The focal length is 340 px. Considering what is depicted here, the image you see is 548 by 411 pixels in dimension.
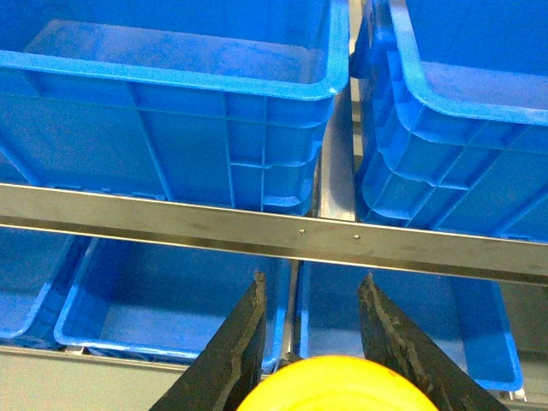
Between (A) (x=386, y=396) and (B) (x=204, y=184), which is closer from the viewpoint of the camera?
(A) (x=386, y=396)

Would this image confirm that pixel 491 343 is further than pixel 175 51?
Yes

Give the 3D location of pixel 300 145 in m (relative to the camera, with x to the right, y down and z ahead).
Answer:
(0.016, -0.053, 0.260)

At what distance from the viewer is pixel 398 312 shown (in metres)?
0.08

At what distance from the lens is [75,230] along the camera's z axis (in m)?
0.40

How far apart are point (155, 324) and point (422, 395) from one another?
803mm

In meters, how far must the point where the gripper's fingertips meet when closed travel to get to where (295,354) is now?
0.62

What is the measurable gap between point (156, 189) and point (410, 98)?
0.759 ft

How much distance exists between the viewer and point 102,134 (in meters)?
0.27

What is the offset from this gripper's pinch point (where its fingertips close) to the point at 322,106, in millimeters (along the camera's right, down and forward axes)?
(19, -94, 123)

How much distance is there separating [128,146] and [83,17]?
0.37m

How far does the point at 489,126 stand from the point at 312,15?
33.3cm

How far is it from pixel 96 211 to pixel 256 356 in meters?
0.33

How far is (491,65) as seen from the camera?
20.03 inches

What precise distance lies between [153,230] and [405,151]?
0.881ft

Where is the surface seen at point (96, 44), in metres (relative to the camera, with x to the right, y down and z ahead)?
(-0.261, -0.245, 0.488)

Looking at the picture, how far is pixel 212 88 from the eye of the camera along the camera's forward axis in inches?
8.30

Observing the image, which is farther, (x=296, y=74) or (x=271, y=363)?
(x=271, y=363)

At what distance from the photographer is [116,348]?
2.051ft

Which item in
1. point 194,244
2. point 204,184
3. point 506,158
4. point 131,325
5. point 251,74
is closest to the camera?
point 506,158

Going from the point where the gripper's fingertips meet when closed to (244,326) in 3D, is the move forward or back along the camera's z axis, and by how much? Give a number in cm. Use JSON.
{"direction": "back", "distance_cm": 2.5}

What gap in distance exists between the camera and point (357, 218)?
13.95 inches

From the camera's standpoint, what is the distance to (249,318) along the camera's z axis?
3.10 inches

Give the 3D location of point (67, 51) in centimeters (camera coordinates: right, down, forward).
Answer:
(-29.5, -22.9, 47.7)

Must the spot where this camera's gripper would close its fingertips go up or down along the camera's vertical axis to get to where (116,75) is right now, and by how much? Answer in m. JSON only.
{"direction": "up", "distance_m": 0.109}

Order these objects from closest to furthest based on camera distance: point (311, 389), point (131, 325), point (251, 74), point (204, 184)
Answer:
point (311, 389)
point (204, 184)
point (251, 74)
point (131, 325)

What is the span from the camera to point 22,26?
1.520ft
